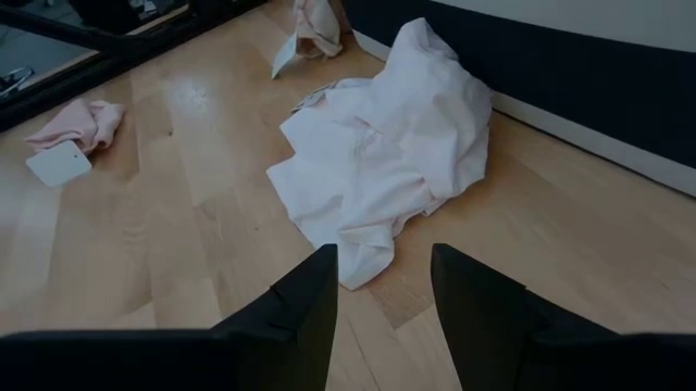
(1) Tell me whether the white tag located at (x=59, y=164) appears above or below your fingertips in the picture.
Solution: above
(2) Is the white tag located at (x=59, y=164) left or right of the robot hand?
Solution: left
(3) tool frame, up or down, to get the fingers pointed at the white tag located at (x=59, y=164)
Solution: down
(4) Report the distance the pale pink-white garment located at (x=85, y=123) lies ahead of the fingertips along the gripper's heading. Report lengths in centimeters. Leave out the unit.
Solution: 30.8
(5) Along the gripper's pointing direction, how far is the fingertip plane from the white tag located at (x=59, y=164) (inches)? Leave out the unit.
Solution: 10.1
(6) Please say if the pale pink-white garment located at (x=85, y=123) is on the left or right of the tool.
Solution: left
